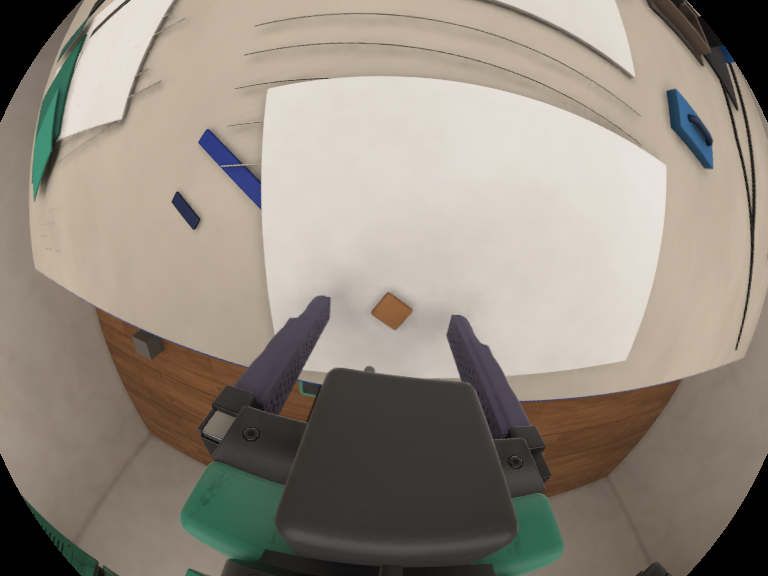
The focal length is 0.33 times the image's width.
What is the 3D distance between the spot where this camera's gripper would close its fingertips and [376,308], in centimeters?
1.9

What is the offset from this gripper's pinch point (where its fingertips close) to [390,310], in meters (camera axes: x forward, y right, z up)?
(0.016, 0.001, 0.003)

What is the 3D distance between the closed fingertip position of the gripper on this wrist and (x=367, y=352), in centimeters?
5.1

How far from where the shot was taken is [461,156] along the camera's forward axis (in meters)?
0.150

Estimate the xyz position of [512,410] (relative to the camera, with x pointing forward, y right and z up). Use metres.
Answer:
(0.080, 0.049, -0.047)

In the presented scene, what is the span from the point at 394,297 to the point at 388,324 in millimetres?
22

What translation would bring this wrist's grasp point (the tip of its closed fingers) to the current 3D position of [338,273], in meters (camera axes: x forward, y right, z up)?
(0.013, -0.037, 0.030)

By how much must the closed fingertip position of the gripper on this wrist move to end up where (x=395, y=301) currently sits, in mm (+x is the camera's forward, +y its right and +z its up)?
(13, 4, 10)

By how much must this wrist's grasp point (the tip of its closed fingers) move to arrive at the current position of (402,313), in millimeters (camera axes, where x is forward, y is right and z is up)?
(16, 10, 1)

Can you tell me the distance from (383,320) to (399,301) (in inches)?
0.75

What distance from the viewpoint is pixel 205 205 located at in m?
0.177

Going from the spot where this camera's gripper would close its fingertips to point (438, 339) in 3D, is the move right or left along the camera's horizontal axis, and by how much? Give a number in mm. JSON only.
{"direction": "right", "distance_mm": 40}

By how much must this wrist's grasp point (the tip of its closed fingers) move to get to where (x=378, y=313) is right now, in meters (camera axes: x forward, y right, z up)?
(0.017, -0.008, 0.001)

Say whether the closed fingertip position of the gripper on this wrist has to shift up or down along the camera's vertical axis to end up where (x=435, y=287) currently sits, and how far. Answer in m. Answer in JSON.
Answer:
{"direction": "up", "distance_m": 0.020}

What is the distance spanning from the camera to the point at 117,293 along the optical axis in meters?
0.216

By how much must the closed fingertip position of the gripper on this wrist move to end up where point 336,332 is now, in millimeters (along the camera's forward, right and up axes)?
(30, -42, -16)

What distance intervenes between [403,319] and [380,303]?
21 mm

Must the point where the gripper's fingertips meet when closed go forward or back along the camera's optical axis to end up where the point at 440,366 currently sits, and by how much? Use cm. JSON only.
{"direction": "forward", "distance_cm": 3.7}

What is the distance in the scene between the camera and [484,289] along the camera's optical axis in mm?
180

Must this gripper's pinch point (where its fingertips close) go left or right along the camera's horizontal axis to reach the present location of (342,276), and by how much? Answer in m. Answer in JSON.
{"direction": "left", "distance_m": 0.034}
